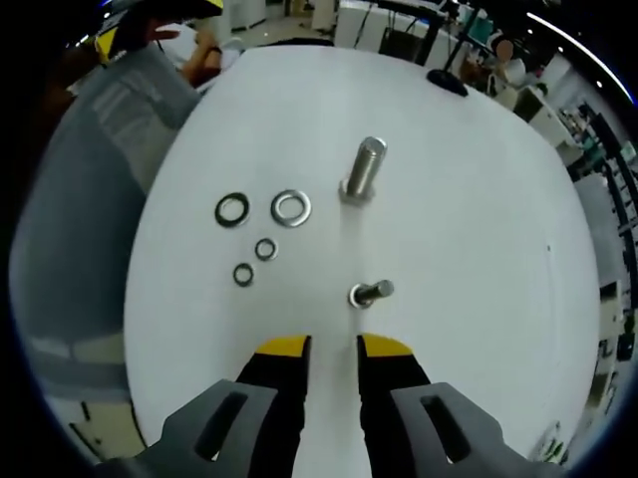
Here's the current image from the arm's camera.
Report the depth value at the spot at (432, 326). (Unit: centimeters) The spot at (432, 326) sits about 15.8 centimeters away.
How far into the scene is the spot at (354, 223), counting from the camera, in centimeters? About 18.3 centimeters from the camera.
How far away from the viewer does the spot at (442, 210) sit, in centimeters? About 19.8 centimeters.
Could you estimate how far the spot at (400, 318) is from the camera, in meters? Its depth is about 0.159 meters.
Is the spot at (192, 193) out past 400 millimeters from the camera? Nope.
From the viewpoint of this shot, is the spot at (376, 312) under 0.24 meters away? Yep.
